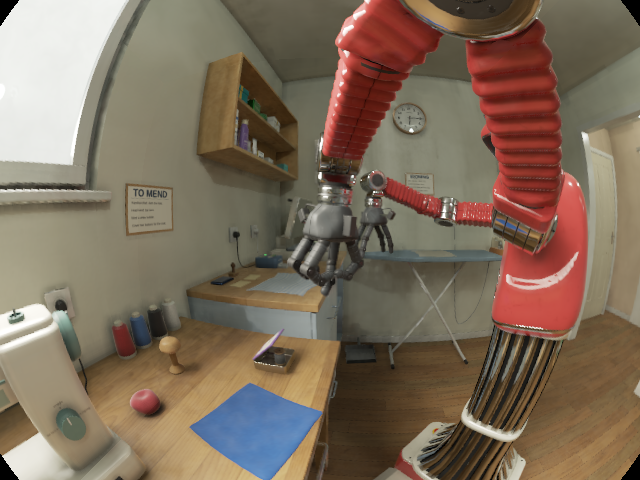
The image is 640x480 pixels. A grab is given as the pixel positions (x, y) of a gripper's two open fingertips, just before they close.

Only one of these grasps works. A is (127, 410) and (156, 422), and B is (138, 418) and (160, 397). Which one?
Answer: B

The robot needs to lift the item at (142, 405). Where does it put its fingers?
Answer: [[130, 413], [163, 400]]

